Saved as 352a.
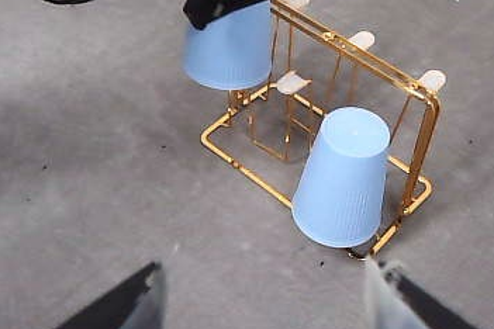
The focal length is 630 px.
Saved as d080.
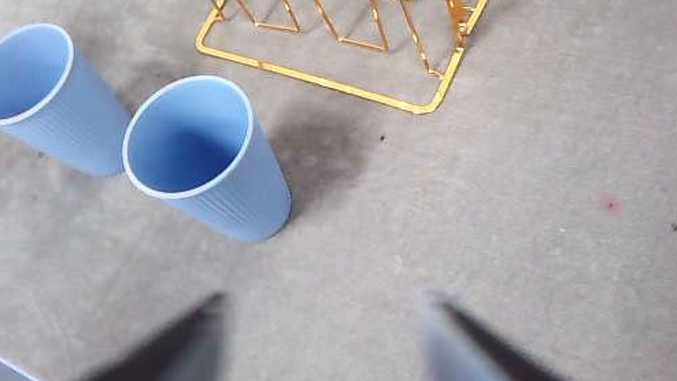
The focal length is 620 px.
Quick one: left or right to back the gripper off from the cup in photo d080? right
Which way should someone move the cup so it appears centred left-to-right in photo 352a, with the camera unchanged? left
